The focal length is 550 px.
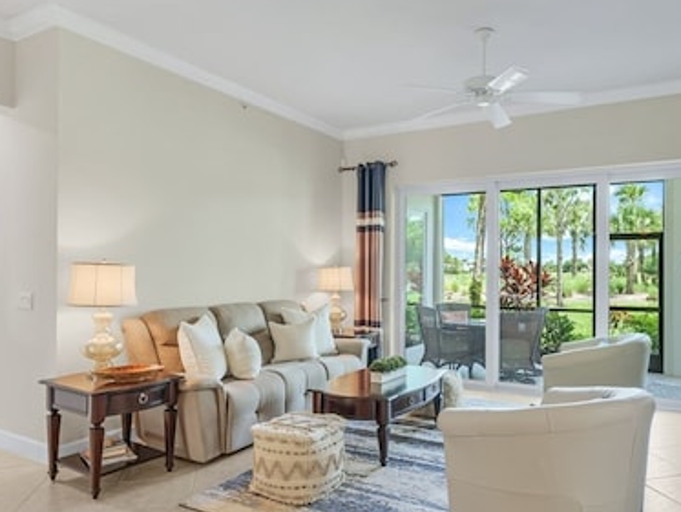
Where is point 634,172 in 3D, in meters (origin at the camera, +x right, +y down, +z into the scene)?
(2.85, -0.80, 5.04)

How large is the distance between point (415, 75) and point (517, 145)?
4.91ft

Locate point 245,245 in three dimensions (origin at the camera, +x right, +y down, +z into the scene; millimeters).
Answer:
(-882, -88, 5373)

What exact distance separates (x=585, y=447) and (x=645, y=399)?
0.33 m

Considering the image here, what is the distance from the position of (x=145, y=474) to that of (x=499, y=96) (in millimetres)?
3381

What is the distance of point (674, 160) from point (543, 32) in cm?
199

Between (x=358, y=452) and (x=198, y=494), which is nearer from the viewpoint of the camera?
(x=198, y=494)

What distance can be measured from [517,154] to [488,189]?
1.60 feet

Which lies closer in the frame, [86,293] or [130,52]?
[86,293]

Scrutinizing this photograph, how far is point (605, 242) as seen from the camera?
516cm

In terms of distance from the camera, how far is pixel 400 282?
642cm

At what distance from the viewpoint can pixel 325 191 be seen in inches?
256

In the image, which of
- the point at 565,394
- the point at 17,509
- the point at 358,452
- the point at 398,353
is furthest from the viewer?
the point at 398,353

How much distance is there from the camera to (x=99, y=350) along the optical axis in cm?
356

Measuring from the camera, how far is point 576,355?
3.71 meters

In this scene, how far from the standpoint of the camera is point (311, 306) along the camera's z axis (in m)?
6.12

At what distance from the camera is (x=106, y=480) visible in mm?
3516

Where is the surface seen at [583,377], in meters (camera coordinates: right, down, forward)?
(1.72, 0.86, 3.68)

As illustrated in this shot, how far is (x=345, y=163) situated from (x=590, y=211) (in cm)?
293

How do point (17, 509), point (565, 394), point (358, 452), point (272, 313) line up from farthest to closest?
1. point (272, 313)
2. point (358, 452)
3. point (17, 509)
4. point (565, 394)

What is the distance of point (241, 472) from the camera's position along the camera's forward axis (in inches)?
138

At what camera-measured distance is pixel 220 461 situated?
3.75 meters
